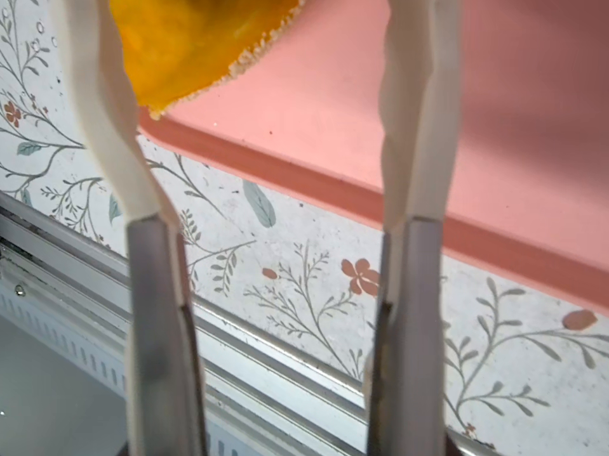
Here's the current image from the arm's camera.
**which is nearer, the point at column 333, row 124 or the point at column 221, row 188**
the point at column 333, row 124

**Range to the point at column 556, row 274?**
5.6 in

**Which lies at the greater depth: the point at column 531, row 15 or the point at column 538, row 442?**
the point at column 538, row 442

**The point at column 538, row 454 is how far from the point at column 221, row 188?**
6.8 in

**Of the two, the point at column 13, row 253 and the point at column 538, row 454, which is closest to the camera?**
the point at column 538, row 454

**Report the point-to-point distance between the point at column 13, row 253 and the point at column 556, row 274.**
14.5 in

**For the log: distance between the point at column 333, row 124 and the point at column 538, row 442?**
5.8 in

